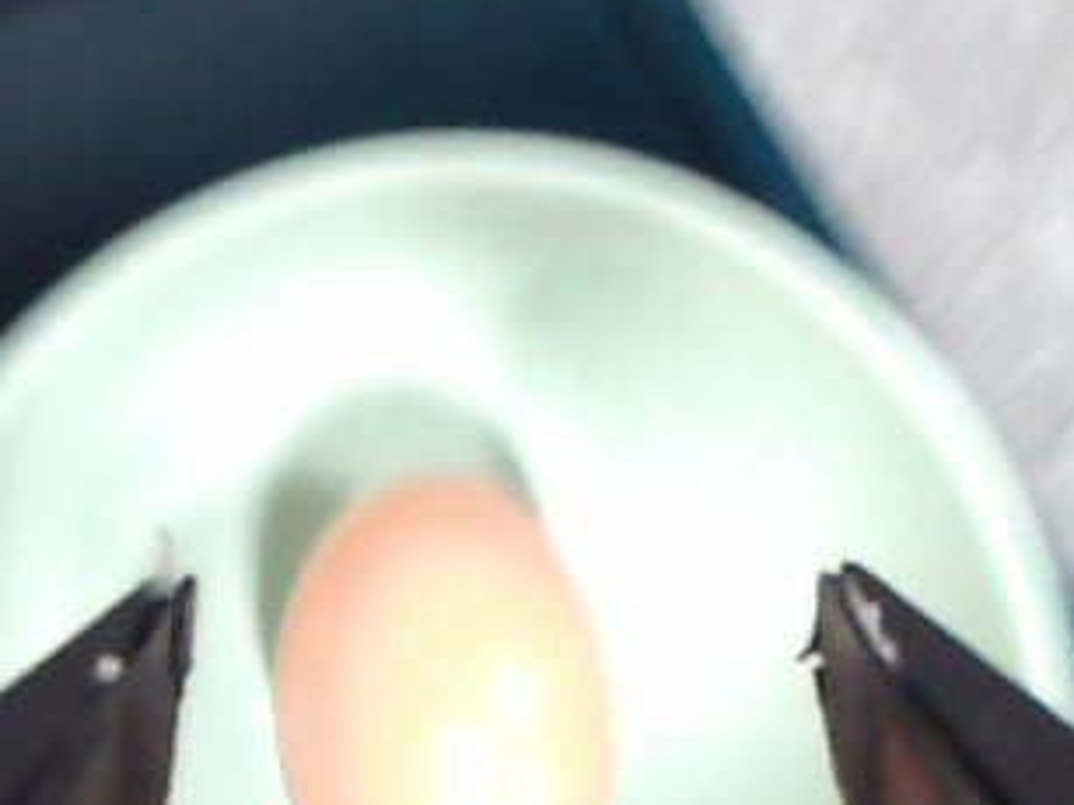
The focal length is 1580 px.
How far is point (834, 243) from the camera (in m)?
0.26
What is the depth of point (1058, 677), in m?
0.19
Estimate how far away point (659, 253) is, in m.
0.20
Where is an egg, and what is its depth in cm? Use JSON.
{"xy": [442, 694], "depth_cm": 20.2}
